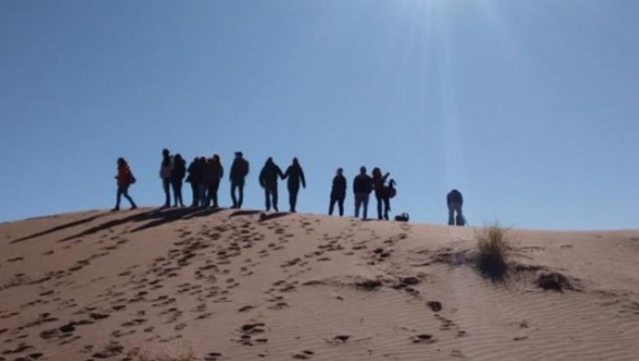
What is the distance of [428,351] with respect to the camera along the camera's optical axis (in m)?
6.44

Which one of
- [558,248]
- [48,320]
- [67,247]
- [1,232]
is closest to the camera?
[48,320]

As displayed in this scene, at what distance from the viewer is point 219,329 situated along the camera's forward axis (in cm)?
751

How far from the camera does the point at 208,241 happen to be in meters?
12.7

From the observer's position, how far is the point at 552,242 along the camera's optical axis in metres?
10.7

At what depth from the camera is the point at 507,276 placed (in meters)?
8.82

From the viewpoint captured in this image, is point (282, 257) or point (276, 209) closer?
point (282, 257)

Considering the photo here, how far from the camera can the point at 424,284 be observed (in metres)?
8.75

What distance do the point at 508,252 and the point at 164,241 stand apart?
717 centimetres

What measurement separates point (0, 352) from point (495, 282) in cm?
660

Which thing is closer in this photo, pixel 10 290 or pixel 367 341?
pixel 367 341

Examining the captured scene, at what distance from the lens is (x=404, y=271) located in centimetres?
939

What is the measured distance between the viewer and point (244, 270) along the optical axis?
10442 millimetres

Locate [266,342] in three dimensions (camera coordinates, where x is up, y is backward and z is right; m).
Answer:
(-1.86, -6.97, -0.60)

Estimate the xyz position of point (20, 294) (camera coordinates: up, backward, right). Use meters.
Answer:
(-1.93, -10.40, -5.07)

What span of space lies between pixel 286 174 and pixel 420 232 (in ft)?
17.5

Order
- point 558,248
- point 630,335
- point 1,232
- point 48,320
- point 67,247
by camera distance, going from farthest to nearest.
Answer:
point 1,232 > point 67,247 > point 558,248 > point 48,320 > point 630,335

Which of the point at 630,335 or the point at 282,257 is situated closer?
the point at 630,335

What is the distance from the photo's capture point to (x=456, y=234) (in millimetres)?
11655

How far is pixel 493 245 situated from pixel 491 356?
11.6 ft

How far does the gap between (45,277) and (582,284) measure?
9.18m

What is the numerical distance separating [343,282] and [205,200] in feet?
29.6

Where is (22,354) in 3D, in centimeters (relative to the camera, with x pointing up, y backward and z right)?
(-208, -737, -356)
